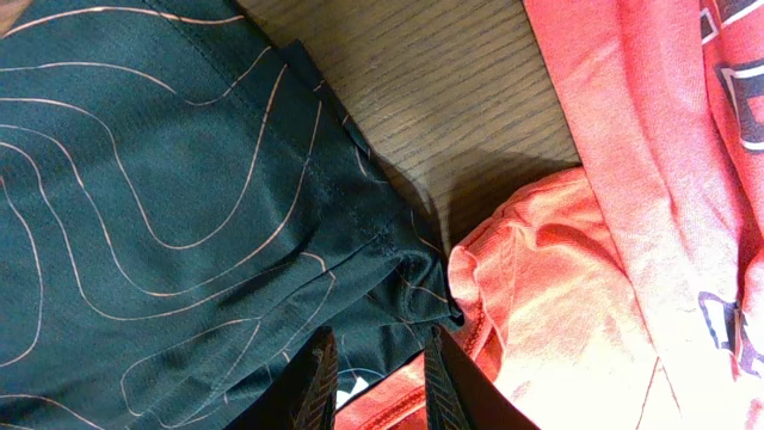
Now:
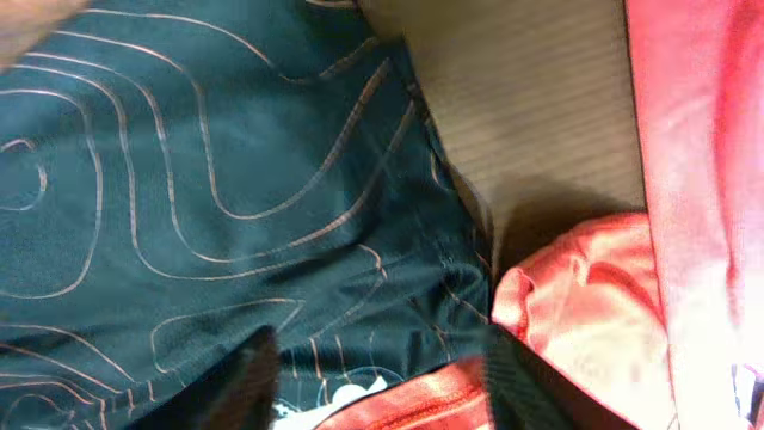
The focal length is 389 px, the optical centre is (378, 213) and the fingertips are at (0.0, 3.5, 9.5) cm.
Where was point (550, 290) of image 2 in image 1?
[497, 262]
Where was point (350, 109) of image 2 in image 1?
[260, 121]
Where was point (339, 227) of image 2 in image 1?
[278, 239]
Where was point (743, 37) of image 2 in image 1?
out of view
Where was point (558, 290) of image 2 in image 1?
[505, 260]
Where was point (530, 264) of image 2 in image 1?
[471, 240]
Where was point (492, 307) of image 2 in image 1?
[448, 288]
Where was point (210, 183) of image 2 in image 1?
[144, 219]
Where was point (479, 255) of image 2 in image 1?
[423, 239]
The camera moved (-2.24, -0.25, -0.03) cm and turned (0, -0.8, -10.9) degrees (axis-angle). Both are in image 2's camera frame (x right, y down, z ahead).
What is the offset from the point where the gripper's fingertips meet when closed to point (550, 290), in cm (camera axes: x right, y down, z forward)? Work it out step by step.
Match in image 1: (497, 262)
Lens distortion: small
Corrected for the turn = (497, 262) rotated by (0, 0.8, 10.9) degrees = (491, 284)
Parallax in x = 491 − 550 = -59 px
Pixels from centre = 491 − 378 = 113 px
Depth = (focal length × move right − pixels from centre × move ahead) / parallax = (389 × (-2.24) − 113 × (-0.03)) / (-59) = (-871.36 − (-3.39)) / (-59) = -867.97 / (-59) = 14.7 cm
Right of the camera = (x − centre x) × depth / focal length = (550 − 378) × 14.7 / 389 = 6.5 cm
Down from the camera = (y − centre y) × depth / focal length = (290 − 213) × 14.7 / 389 = 2.9 cm
Offset = (right, down, depth) − fingertips = (6.5, 2.9, 14.7) − (0.0, 3.5, 9.5) = (6.5, -0.6, 5.2) cm
Between the fingers? no
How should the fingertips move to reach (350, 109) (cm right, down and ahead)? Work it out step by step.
Match in image 1: (260, 121)
Lens distortion: small
Corrected for the turn = (260, 121) rotated by (0, 0.8, 10.9) degrees = (285, 101)
Parallax in x = 285 − 350 = -65 px
Pixels from centre = 285 − 378 = -93 px
Depth = (focal length × move right − pixels from centre × move ahead) / parallax = (389 × (-2.24) − (-93) × (-0.03)) / (-65) = (-871.36 − 2.79) / (-65) = -874.15 / (-65) = 13.4 cm
Right of the camera = (x − centre x) × depth / focal length = (350 − 378) × 13.4 / 389 = -1.0 cm
Down from the camera = (y − centre y) × depth / focal length = (109 − 213) × 13.4 / 389 = -3.6 cm
Offset = (right, down, depth) − fingertips = (-1.0, -3.6, 13.4) − (0.0, 3.5, 9.5) = (-1.0, -7.1, 3.9) cm
Between the fingers? no
